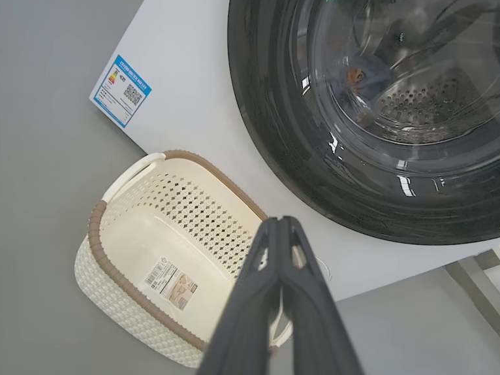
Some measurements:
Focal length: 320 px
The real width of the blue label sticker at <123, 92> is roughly 68 mm.
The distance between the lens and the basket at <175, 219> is 530 mm.
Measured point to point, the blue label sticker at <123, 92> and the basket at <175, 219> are 217 mm apart.
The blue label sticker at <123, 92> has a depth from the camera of 485 mm.
